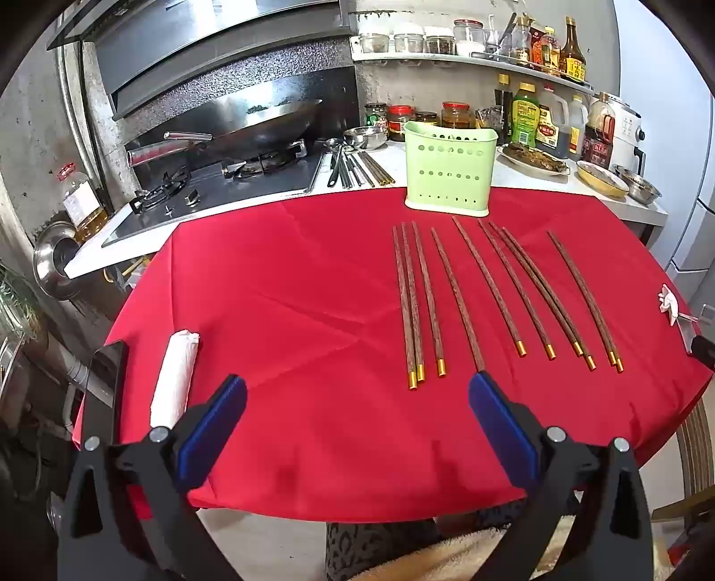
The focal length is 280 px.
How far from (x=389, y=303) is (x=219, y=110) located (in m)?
0.90

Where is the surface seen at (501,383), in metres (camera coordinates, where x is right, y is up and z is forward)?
(0.131, -0.074, 0.217)

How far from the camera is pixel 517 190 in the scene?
1.516ft

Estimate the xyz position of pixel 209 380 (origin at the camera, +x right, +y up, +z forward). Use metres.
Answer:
(-0.153, -0.082, 0.249)

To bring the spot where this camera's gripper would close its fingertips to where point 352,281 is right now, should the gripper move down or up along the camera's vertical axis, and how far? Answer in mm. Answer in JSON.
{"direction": "up", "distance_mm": 58}

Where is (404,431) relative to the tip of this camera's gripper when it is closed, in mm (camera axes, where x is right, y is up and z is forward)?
(39, -70, 71)

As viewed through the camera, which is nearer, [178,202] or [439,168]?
[439,168]

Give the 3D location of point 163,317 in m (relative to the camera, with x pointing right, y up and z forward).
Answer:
(-0.272, -0.023, 0.319)

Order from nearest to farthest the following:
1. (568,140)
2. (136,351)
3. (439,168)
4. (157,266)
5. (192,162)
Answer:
(136,351)
(439,168)
(157,266)
(568,140)
(192,162)

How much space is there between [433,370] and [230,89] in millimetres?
971

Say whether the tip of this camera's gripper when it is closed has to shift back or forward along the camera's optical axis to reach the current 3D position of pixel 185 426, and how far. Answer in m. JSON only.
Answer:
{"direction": "back", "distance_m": 0.060}

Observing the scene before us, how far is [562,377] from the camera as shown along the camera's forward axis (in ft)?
0.68

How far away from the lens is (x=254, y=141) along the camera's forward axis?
505 mm

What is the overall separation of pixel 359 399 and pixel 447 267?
0.19 metres

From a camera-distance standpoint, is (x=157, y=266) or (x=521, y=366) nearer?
(x=521, y=366)

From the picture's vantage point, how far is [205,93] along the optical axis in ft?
2.02

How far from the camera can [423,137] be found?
336 millimetres

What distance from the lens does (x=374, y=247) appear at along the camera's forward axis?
36.7cm

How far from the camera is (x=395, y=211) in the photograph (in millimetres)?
426

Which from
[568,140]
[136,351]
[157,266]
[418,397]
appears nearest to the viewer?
[418,397]

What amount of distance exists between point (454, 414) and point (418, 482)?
65 mm

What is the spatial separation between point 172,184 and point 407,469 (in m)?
0.96

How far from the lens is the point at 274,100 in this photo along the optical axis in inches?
26.65

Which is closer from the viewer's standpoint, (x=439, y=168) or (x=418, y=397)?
(x=418, y=397)

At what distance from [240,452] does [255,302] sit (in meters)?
0.18

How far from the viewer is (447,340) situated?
256 mm

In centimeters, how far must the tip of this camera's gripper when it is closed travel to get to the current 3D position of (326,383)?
11.9
